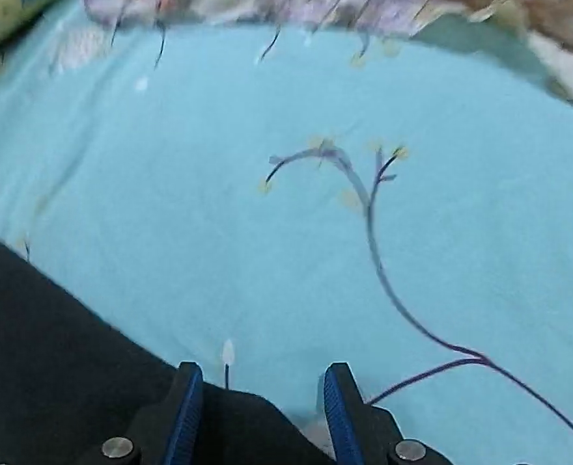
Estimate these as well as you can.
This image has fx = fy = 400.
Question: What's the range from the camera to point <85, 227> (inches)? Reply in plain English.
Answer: The estimated depth of point <85, 227> from the camera is 7.0 inches.

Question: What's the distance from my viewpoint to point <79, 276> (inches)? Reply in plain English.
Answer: Point <79, 276> has a depth from the camera of 6.4 inches.

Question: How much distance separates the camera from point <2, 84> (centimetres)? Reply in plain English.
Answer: Point <2, 84> has a depth from the camera of 27.8 centimetres.

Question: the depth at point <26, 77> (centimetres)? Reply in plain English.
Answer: The z-distance from the camera to point <26, 77> is 25.4 centimetres.

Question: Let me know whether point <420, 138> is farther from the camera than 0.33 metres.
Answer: No

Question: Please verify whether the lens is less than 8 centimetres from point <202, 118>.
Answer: No

